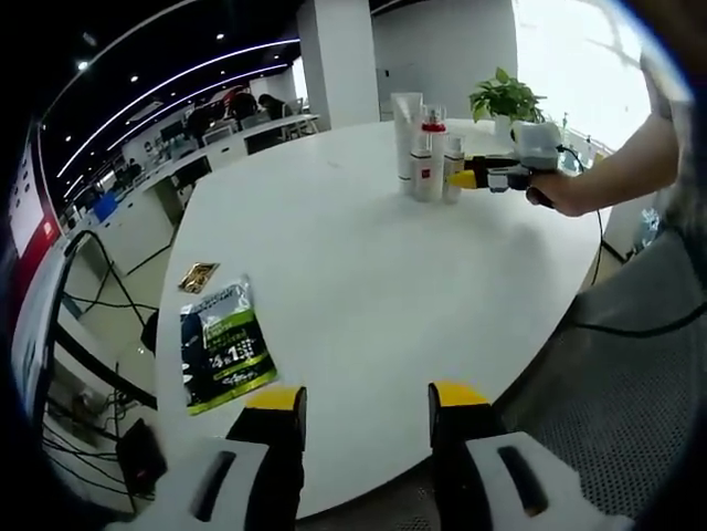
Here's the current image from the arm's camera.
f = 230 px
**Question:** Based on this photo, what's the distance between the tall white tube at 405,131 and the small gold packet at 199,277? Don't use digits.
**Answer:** Sixteen inches

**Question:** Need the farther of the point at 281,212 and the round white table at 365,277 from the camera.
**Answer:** The point at 281,212

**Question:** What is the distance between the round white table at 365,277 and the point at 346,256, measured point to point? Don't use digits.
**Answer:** Two inches

